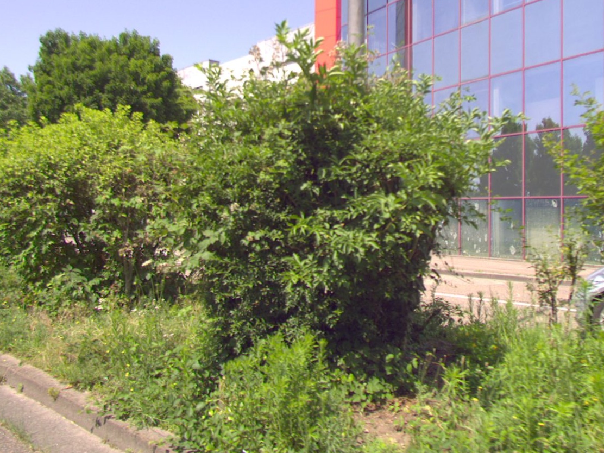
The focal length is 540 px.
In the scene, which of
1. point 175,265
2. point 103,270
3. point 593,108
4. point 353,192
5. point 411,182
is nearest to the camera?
point 411,182

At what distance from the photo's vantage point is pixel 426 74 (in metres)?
2.96

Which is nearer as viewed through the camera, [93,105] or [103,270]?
[103,270]

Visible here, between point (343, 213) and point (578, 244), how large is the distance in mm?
1576

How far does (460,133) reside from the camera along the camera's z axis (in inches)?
121

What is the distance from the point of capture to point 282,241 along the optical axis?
3487mm

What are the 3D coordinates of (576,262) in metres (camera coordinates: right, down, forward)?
(1.80, 0.23, 3.45)

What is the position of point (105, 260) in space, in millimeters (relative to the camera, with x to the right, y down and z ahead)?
(-2270, 379, 6525)

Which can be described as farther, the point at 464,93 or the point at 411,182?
the point at 464,93

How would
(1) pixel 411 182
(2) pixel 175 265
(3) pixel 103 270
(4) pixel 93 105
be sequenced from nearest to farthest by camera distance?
1. (1) pixel 411 182
2. (2) pixel 175 265
3. (3) pixel 103 270
4. (4) pixel 93 105

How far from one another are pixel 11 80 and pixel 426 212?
55.7m

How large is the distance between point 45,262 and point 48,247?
26cm

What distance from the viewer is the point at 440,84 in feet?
9.81

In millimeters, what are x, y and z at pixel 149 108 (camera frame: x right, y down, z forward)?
(-8633, -6526, 31161)

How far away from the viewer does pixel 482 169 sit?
311 cm

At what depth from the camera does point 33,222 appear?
6.25 metres

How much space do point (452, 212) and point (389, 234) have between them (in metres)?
0.41

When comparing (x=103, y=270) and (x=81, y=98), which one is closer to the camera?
(x=103, y=270)

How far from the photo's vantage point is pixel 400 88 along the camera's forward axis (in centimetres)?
343

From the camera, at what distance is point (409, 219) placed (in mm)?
3133

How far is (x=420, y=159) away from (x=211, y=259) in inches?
165

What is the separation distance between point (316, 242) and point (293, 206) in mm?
287

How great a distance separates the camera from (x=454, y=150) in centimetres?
306
